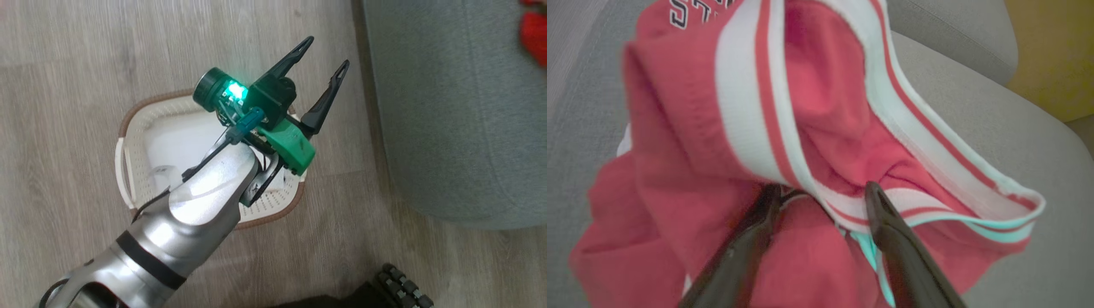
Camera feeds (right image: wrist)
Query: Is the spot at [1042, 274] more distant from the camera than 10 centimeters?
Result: Yes.
